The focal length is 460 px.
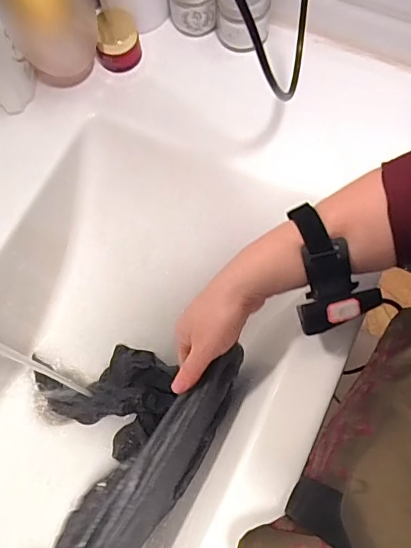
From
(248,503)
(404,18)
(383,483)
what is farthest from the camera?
(404,18)

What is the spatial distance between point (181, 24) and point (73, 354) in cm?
43.0

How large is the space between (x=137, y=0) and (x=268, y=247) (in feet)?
1.25

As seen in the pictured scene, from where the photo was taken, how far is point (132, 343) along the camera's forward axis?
2.021 feet

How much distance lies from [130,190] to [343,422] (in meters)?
0.38

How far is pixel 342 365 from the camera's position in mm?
431

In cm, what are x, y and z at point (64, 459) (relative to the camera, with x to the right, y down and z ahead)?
(-17.6, 23.5, 56.2)

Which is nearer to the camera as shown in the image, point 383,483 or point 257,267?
point 383,483

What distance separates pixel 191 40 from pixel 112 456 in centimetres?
52.1

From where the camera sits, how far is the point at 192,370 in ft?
1.38

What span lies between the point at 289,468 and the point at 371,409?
0.395 ft

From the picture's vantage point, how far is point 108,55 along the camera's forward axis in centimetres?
58.3

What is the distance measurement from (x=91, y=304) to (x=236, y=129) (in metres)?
0.28

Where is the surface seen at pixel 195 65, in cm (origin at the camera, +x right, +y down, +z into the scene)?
(-1.0, -24.6, 60.6)

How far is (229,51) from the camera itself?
60.3 cm

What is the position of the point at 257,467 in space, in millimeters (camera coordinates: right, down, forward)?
(48, 176, 398)

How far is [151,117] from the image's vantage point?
1.897ft

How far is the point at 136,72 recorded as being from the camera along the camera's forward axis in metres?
0.59

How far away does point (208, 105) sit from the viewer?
1.905 ft

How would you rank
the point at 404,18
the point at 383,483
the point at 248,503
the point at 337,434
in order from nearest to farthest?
the point at 383,483
the point at 337,434
the point at 248,503
the point at 404,18

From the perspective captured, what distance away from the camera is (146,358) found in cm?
59.2

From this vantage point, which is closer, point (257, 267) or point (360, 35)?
point (257, 267)

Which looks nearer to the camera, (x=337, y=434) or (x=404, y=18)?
(x=337, y=434)
